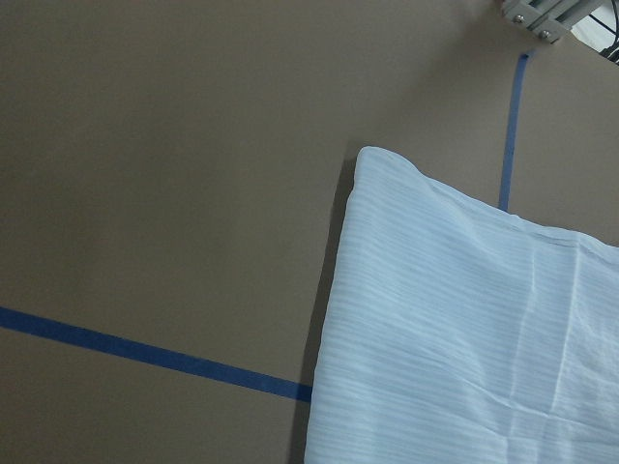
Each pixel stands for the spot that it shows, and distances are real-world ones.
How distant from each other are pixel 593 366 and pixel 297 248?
0.273 m

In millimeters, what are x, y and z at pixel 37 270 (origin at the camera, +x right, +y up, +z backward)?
(-150, -20, -248)

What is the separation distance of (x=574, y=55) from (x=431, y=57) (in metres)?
0.180

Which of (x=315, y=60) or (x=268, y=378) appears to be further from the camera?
(x=315, y=60)

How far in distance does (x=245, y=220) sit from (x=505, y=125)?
25.6 cm

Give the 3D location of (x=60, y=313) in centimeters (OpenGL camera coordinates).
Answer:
(-13.7, -4.3, -24.7)

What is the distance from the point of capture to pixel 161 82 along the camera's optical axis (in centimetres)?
29.8

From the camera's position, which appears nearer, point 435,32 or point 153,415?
point 153,415

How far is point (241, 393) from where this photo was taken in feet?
0.885

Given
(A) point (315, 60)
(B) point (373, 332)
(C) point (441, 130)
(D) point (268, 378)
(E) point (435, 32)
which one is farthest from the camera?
(E) point (435, 32)

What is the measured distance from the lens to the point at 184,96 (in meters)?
0.301

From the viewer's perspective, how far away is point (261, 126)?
31.6 cm

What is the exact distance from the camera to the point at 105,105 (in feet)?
0.925

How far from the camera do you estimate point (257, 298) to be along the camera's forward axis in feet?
0.941

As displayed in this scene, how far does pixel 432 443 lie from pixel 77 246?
257 millimetres

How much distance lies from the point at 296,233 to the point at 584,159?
0.997 ft

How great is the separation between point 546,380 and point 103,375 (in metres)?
0.319

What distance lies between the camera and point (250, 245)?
293mm

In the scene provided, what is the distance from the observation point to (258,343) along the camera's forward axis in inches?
11.04

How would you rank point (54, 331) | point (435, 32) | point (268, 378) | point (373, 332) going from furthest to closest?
point (435, 32)
point (373, 332)
point (268, 378)
point (54, 331)

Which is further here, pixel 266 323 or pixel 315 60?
pixel 315 60

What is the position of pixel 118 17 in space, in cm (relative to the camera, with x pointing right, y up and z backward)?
(-12.7, 14.4, -29.8)

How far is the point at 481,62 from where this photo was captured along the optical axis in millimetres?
407
